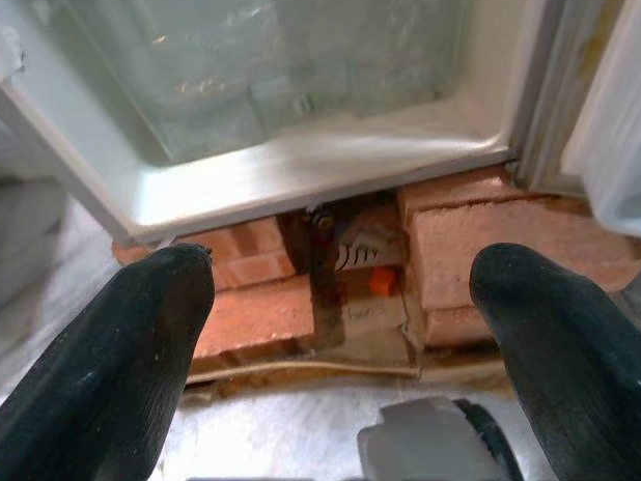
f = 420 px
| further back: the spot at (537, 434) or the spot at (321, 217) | spot at (321, 217) |
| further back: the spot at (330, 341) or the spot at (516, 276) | spot at (330, 341) |
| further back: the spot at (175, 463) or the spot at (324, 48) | spot at (175, 463) |
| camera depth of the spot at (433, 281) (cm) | 42.1 |
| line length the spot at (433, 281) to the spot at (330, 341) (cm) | 21.6 |
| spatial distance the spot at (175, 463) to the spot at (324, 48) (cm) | 52.1 |
